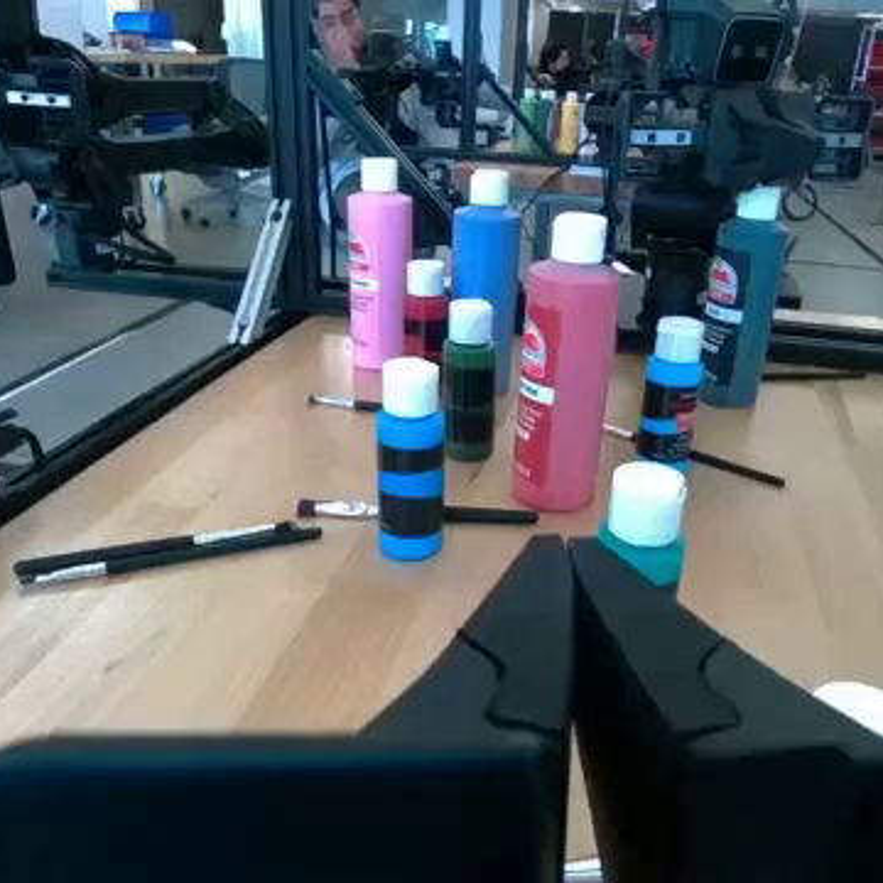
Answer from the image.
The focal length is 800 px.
If pixels are streamed from the bottom row upward, does the blue bottle @ 410,420 arrive after the pink-red bottle @ 575,285?
no
Trimming the picture from its left side, which would disappear sooner: the blue bottle @ 410,420 or the pink-red bottle @ 575,285?
the blue bottle
If objects are stored in an array ordered by image column, with index 0 at the left, which gets index 0: the blue bottle @ 410,420 or the pink-red bottle @ 575,285?
the blue bottle
